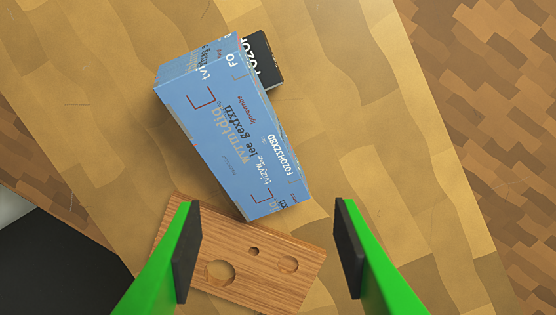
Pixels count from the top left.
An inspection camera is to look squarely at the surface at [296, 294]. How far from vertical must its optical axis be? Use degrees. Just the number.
0
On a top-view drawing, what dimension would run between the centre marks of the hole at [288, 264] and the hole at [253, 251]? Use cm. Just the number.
3.1
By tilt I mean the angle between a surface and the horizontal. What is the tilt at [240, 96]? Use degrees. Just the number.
24
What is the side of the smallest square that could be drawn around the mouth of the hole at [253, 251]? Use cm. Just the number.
0.9
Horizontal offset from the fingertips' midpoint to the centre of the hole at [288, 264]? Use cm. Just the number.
12.4
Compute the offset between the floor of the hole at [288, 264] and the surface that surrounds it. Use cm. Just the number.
0.5
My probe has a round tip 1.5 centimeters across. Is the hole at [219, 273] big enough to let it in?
Yes
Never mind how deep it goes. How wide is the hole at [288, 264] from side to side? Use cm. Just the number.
1.8
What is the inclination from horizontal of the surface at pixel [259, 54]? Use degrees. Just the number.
0
